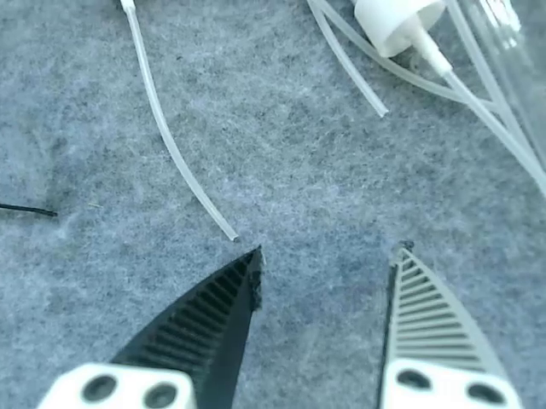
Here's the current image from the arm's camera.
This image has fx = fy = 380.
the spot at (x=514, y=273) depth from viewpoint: 0.123 metres
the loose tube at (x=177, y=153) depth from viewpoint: 0.140 metres
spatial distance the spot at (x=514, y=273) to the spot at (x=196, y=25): 0.138 metres
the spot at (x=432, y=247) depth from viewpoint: 0.127 metres
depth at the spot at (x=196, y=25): 0.142 metres
